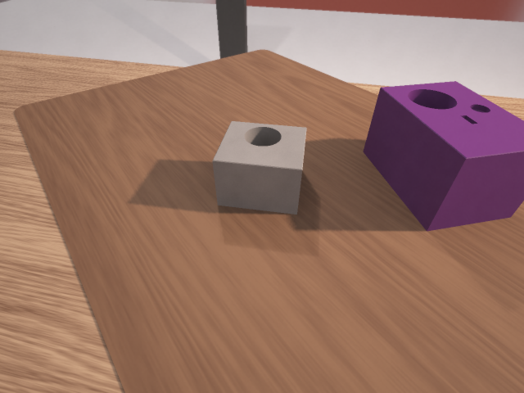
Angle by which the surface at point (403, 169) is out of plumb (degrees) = 0
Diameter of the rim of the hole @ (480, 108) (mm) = 14
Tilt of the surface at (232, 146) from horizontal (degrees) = 0
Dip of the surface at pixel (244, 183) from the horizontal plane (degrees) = 90
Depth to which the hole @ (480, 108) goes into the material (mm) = 4
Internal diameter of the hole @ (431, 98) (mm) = 36
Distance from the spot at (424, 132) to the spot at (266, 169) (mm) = 114
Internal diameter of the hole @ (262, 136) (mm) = 29
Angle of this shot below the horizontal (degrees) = 42
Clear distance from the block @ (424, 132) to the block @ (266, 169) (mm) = 68
